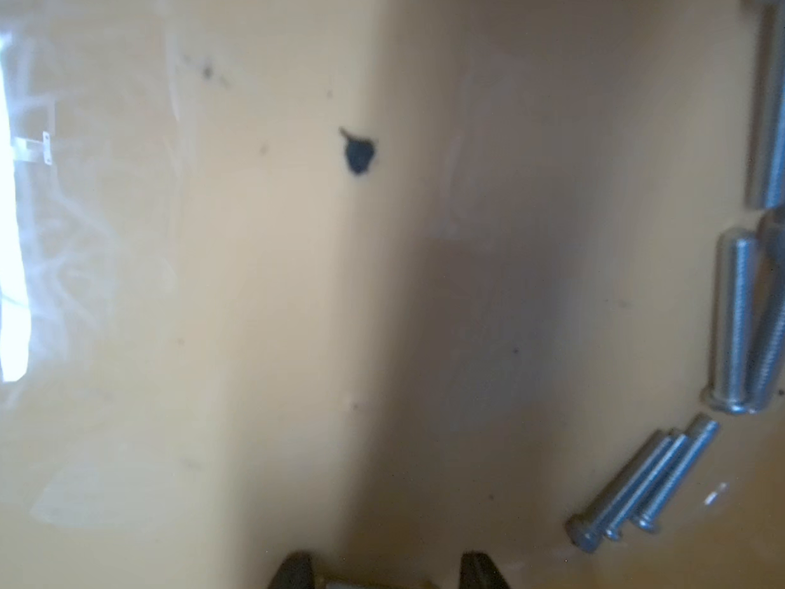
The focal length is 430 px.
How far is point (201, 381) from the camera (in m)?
0.08
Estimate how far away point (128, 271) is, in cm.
6.7
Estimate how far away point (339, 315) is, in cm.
7.7
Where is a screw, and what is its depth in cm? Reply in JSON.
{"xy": [701, 432], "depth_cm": 10.7}
